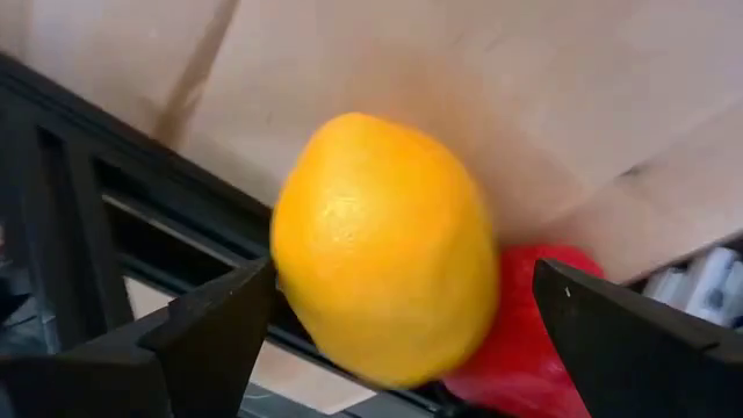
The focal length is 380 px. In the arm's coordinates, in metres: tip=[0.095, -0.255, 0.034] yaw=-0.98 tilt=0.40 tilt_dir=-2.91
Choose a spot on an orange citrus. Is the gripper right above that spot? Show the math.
Orange citrus: pixel (383, 251)
Spot straight below the gripper: (408, 277)
Gap right in the picture ≈ -0.006 m
Gap up in the picture ≈ 0.014 m
Picture right, in the arm's axes = (cos(yaw), sin(yaw)) = (cos(-0.98), sin(-0.98)) = (0.557, -0.830)
Picture up, in the arm's axes = (-sin(yaw), cos(yaw)) = (0.830, 0.557)
Move = gap right · picture right + gap up · picture up = -0.006 · (0.557, -0.830) + 0.014 · (0.830, 0.557) = (0.008, 0.013) m
Goal = tip + move = (0.095, -0.255) + (0.008, 0.013) = (0.103, -0.242) m
Length of the move = √(0.008² + 0.013²) = 0.015 m
Lined up (within 0.02 m)? 0.015 < 0.02, so yes
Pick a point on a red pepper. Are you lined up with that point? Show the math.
Red pepper: pixel (524, 341)
Spot straight below the gripper: (408, 277)
Gap right in the picture ≈ 0.041 m
Gap up in the picture ≈ -0.031 m
Picture right, in the arm's axes = (cos(yaw), sin(yaw)) = (cos(-0.98), sin(-0.98)) = (0.557, -0.830)
Picture up, in the arm's axes = (-sin(yaw), cos(yaw)) = (0.830, 0.557)
Move = gap right · picture right + gap up · picture up = 0.041 · (0.557, -0.830) + (-0.031) · (0.830, 0.557) = (-0.003, -0.051) m
Goal = tip + move = (0.095, -0.255) + (-0.003, -0.051) = (0.092, -0.306) m
Length of the move = √((-0.003)² + (-0.051)²) = 0.051 m
Lined up (within 0.02 m)? 0.051 ≥ 0.02, so no
